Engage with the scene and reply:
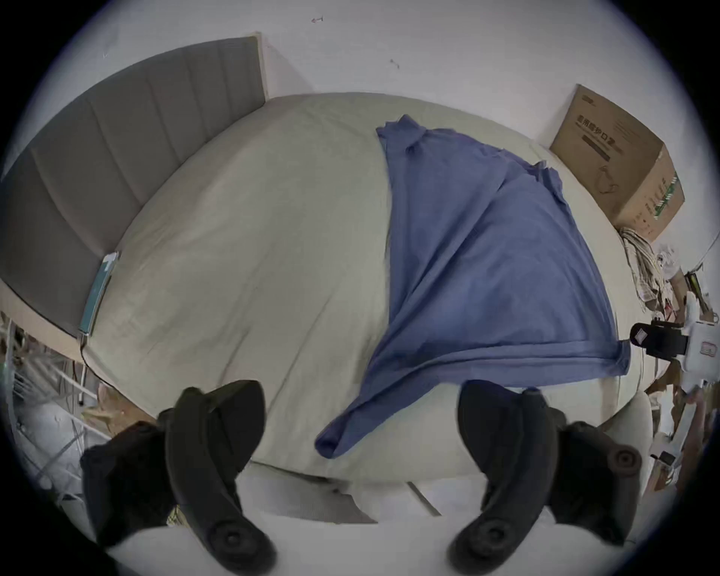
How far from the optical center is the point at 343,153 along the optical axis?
13.52 inches

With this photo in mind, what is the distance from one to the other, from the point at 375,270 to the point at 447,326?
92 mm

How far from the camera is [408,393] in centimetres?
15.9

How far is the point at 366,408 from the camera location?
6.03 inches

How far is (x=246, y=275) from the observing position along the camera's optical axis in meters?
0.211

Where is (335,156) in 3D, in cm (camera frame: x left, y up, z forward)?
(4.5, 24.2, 33.8)

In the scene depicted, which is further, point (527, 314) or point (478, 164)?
point (478, 164)

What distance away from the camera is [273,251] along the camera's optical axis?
0.228m

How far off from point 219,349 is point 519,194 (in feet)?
1.754

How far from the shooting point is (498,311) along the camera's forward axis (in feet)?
0.661

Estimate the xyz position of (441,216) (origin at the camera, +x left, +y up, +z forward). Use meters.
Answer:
(-0.108, 0.096, 0.260)

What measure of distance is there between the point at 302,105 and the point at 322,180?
1.834ft

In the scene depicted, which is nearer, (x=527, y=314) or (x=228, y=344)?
(x=228, y=344)

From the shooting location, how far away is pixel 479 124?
22.79 inches

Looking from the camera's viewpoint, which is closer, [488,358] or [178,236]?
[488,358]

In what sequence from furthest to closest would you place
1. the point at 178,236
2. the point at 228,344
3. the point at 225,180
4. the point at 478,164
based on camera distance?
the point at 478,164, the point at 225,180, the point at 178,236, the point at 228,344

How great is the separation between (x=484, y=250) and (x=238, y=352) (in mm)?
294

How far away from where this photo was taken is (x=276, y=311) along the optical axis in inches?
7.60

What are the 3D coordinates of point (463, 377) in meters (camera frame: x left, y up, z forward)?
(-0.092, -0.079, 0.166)

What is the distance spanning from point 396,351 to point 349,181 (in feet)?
0.830

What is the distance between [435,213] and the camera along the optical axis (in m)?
0.263

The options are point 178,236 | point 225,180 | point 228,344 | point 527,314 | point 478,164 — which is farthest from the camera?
point 478,164

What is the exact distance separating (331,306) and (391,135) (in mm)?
392
